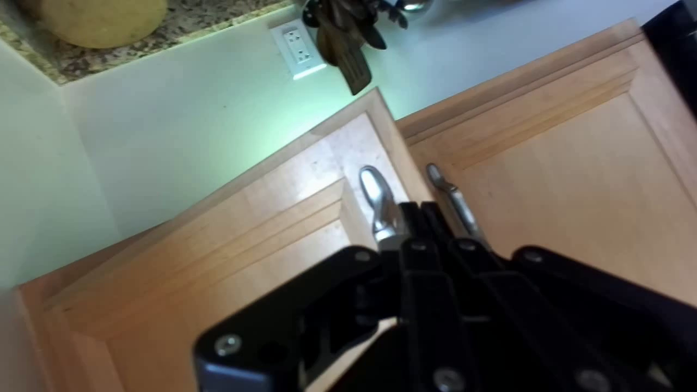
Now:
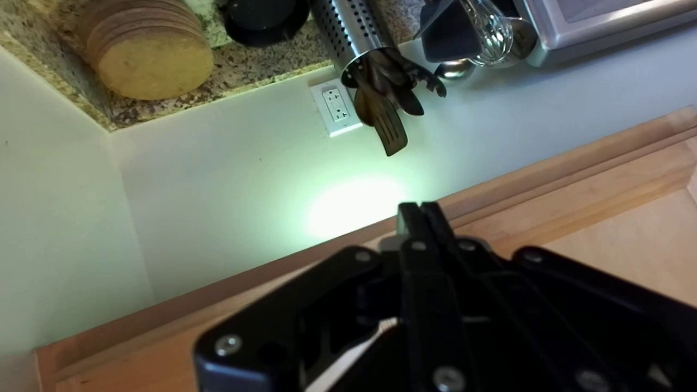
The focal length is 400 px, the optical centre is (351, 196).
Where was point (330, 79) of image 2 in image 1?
[290, 20]
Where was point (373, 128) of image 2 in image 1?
[337, 68]
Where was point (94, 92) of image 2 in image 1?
[38, 41]
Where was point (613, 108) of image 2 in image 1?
[564, 39]
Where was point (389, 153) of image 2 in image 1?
[354, 92]
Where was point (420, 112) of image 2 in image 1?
[383, 46]
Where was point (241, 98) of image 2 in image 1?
[198, 44]
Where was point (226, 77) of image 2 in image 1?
[180, 21]
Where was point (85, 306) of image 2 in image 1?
[63, 251]
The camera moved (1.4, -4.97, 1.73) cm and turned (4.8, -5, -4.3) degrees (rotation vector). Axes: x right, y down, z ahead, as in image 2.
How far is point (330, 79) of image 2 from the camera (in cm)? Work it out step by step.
Match in image 1: (290, 20)
Lens distortion: small
With the camera's turn undone = (290, 20) rotated by (-4.8, 5, 4.3) degrees = (338, 57)
Parallax in y = 57 − 79 = -22 px
Pixels from centre = 57 − 196 = -139 px
Depth = (focal length × move down − pixels from centre × move ahead) / parallax = (400 × (-4.97) − (-139) × 1.73) / (-22) = (-1988 − (-240.47)) / (-22) = -1747.53 / (-22) = 79.4 cm
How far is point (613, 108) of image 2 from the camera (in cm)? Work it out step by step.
Match in image 1: (564, 39)
Lens distortion: small
With the camera's turn undone = (564, 39) rotated by (-4.8, 5, 4.3) degrees = (615, 87)
Parallax in y = 87 − 108 = -21 px
Pixels from centre = 87 − 196 = -109 px
Depth = (focal length × move down − pixels from centre × move ahead) / parallax = (400 × (-4.97) − (-109) × 1.73) / (-21) = (-1988 − (-188.57)) / (-21) = -1799.43 / (-21) = 85.7 cm
